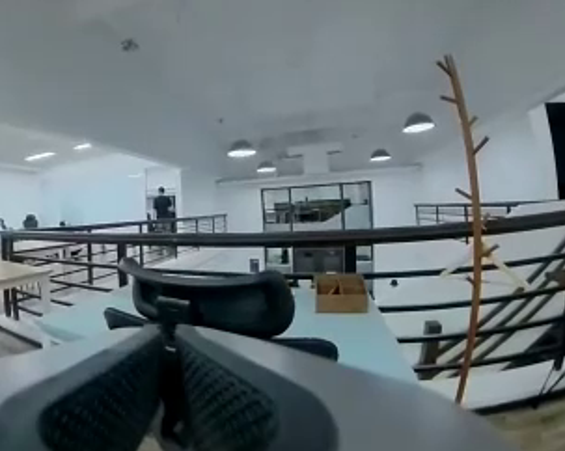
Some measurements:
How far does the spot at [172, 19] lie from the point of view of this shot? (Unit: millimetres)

Approx. 2713 mm.

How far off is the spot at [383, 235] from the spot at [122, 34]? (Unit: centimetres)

Approx. 363.5 cm.

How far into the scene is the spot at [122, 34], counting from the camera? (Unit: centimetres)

Approx. 266.1 cm.

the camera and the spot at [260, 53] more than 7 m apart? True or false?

False.

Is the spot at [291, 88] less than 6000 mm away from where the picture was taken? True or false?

True.

